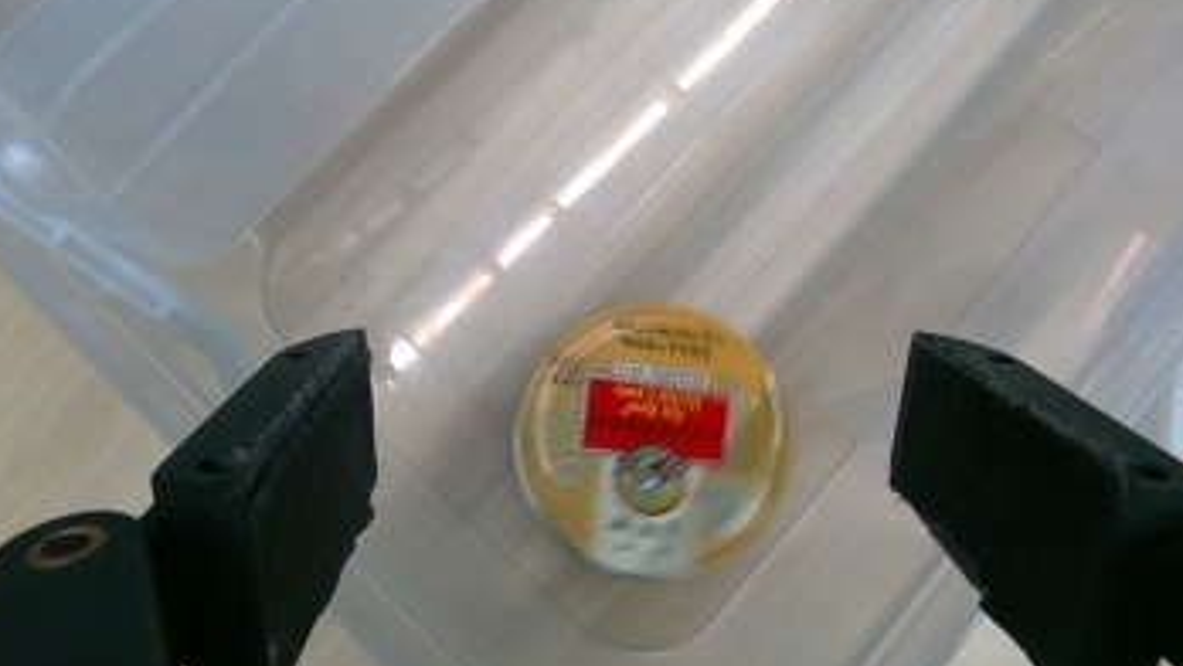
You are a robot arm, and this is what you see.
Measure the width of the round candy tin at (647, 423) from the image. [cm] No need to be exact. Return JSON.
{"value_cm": 7}

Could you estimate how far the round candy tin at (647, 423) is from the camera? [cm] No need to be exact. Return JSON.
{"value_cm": 19}

